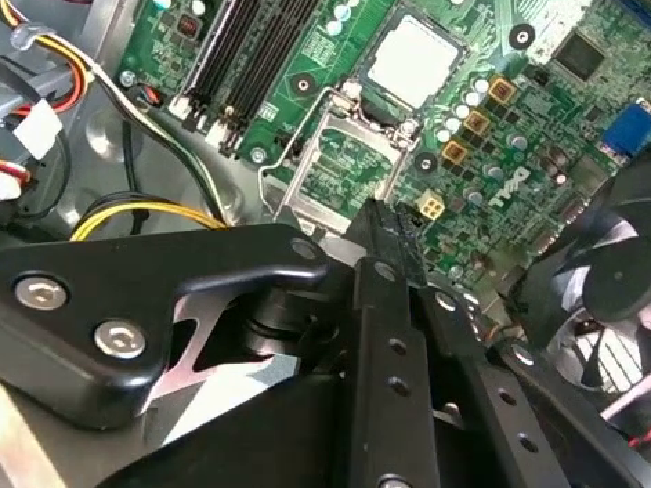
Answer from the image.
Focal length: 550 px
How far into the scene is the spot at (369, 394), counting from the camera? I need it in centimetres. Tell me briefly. Approximately 7.7 cm.
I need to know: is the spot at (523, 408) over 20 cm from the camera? No
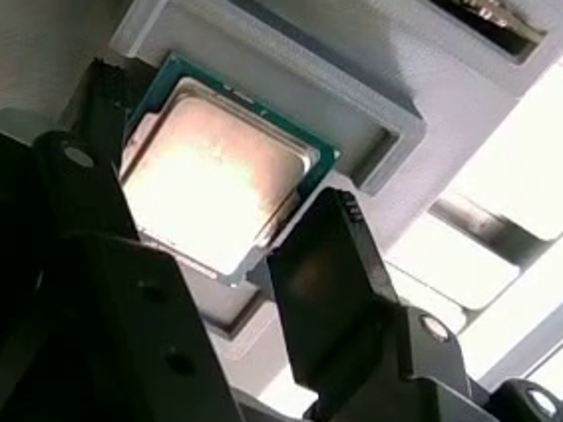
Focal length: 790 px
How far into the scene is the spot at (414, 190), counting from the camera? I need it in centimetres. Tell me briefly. Approximately 16.7 cm.
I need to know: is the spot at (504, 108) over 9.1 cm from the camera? Yes
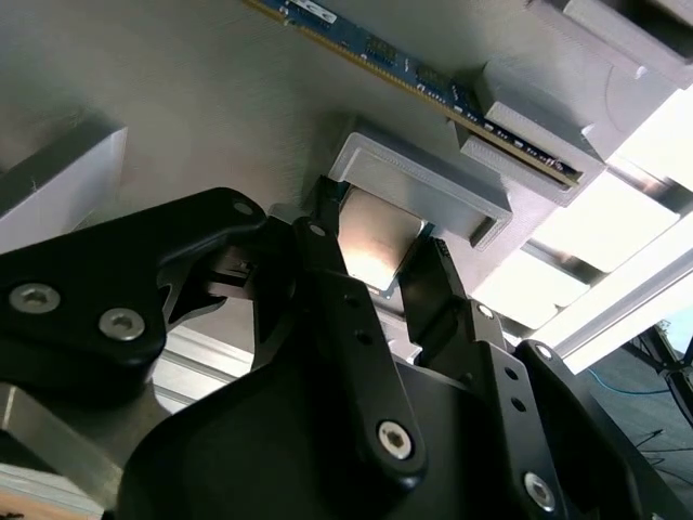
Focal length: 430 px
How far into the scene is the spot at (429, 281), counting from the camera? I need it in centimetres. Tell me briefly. Approximately 14.0 cm.
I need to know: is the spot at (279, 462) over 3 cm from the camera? Yes
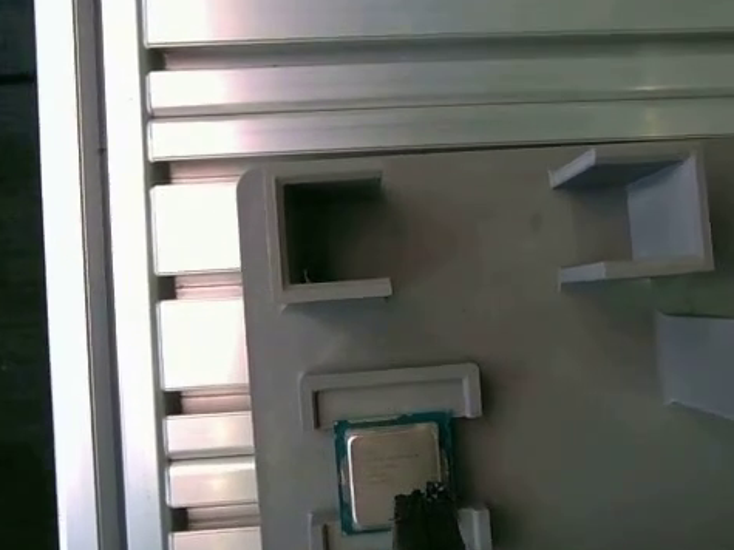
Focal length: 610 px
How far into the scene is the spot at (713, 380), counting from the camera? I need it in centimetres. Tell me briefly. Approximately 18.0 cm.
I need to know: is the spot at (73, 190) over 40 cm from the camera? No
